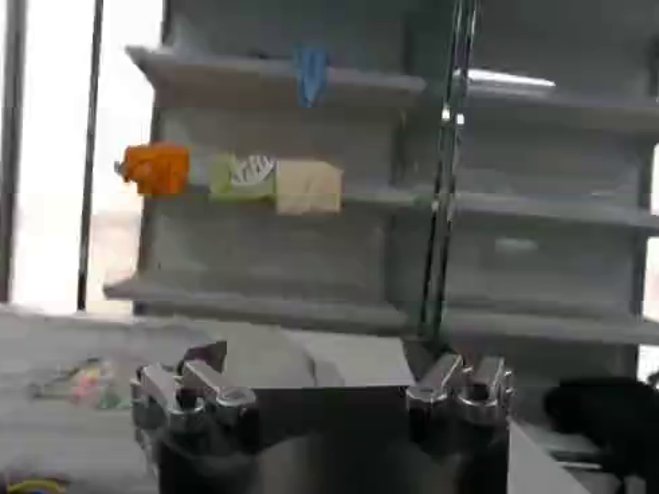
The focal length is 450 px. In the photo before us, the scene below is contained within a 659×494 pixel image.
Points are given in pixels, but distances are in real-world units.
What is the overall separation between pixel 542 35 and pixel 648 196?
500mm

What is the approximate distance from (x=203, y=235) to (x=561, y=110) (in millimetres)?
973

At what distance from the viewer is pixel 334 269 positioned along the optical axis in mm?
1147

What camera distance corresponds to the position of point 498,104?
1161 millimetres

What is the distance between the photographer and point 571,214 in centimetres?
119.5

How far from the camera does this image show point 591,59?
1.175m

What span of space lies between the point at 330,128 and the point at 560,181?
0.630 metres

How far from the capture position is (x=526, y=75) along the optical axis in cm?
116.8

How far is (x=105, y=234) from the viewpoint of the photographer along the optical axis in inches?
43.27

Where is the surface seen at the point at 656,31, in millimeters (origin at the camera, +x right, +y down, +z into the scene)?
(826, -544, 1169)

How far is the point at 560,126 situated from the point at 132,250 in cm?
114.9

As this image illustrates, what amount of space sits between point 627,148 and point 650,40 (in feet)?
0.885

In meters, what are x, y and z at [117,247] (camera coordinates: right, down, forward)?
(-0.539, 0.002, 1.100)

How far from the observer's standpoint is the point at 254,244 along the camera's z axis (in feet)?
3.672

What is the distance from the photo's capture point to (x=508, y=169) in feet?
3.920

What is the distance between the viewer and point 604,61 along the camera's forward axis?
1.178 meters

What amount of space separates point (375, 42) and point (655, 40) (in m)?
0.716

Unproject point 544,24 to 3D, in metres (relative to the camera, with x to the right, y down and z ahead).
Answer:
(0.551, -0.570, 1.175)
